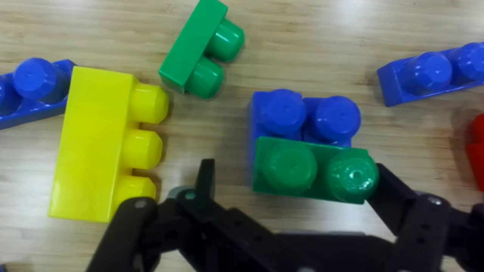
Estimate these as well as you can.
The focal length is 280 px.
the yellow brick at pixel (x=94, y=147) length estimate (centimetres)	9.4
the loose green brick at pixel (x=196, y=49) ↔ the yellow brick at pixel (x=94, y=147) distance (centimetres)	8.9
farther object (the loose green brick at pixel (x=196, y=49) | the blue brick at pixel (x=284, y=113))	loose green brick
